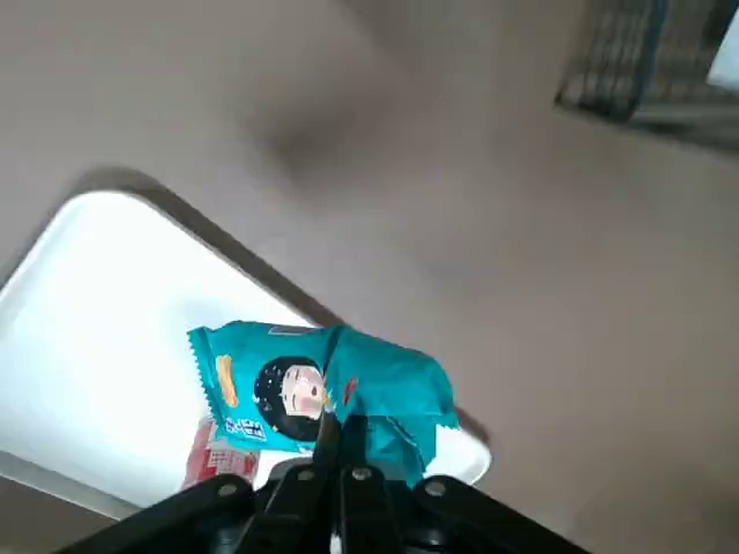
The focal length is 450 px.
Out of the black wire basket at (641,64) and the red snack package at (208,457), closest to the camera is the black wire basket.
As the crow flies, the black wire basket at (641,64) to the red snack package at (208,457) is 0.361 m.
